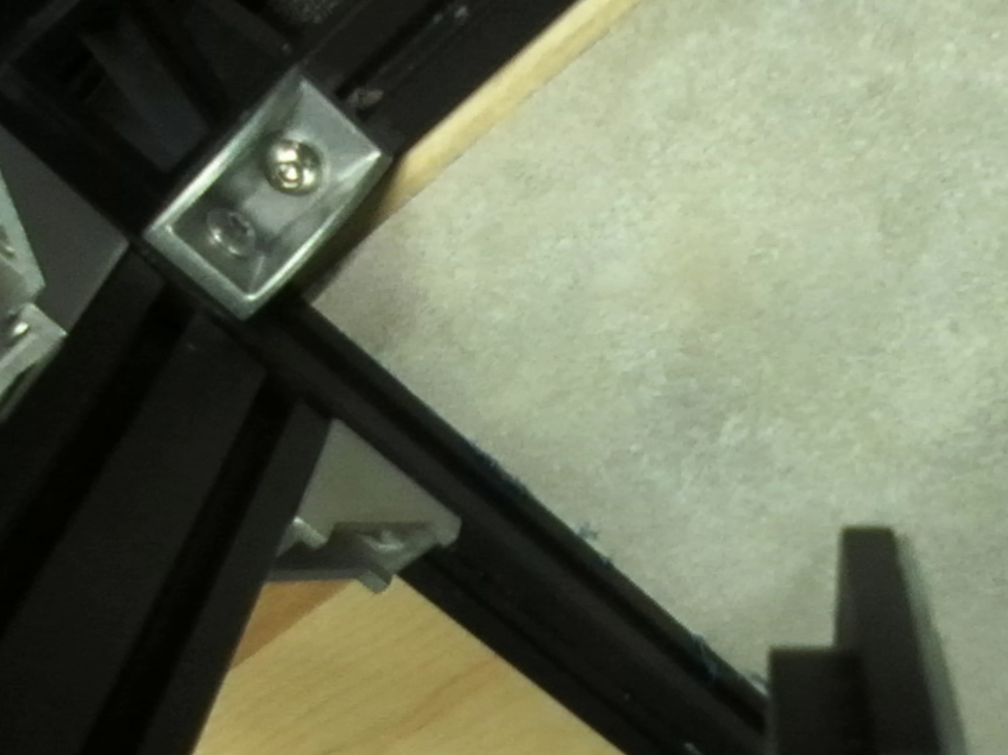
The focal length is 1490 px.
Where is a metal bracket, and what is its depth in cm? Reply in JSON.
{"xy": [267, 189], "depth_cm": 22.9}
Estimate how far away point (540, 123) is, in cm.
23.0
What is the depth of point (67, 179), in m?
0.22
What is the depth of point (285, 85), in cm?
22.4
